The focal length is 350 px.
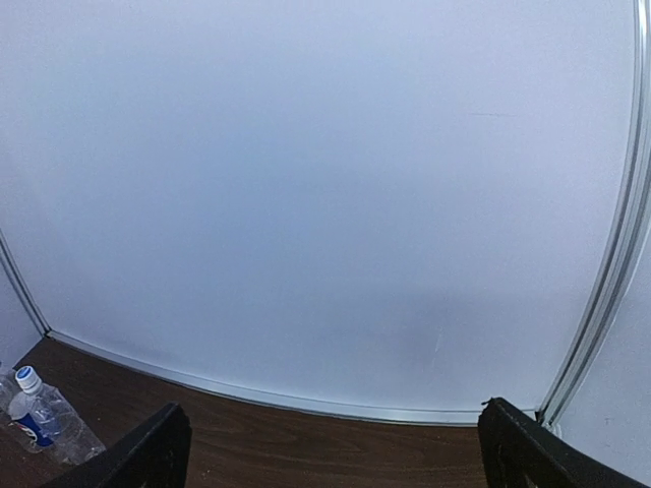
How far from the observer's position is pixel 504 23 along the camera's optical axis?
0.242 m

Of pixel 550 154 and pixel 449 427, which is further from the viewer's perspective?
pixel 449 427

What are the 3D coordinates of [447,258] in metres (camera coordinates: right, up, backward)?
(0.128, -0.018, -0.367)

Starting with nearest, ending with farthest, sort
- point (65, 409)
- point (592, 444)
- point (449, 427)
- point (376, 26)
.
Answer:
point (376, 26)
point (592, 444)
point (65, 409)
point (449, 427)

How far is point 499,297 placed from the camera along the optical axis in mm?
375

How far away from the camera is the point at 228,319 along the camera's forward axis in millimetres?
491

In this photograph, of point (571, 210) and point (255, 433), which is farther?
point (255, 433)

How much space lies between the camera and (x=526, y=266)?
349mm

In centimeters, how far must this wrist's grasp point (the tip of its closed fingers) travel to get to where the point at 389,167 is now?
28.0

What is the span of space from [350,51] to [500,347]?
1.308ft

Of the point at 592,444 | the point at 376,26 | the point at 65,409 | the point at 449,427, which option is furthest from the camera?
the point at 449,427

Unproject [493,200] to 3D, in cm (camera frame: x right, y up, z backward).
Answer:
(16.7, 4.2, -32.4)

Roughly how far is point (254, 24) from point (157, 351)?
584 mm

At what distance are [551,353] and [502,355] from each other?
0.248 ft

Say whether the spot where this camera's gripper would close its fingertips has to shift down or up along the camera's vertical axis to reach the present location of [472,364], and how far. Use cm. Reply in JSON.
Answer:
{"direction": "down", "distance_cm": 11.5}

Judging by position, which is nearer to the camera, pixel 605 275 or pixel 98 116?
pixel 605 275

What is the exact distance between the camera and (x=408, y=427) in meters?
0.464

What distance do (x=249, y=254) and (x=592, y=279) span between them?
0.429 meters

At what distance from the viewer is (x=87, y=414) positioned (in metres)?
0.483

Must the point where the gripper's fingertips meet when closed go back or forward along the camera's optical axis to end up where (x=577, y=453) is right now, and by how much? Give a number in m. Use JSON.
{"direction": "back", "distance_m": 0.038}

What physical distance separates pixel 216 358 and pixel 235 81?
44.0 cm

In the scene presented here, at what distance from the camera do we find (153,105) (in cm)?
35.4

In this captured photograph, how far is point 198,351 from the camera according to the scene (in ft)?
1.803

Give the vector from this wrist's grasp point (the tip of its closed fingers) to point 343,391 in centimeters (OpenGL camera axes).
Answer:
(1.8, -18.2, -41.9)

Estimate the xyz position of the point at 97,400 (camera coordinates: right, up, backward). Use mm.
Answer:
(-455, -308, -518)

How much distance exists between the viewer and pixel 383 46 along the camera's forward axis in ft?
0.916

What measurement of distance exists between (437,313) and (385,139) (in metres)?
0.219
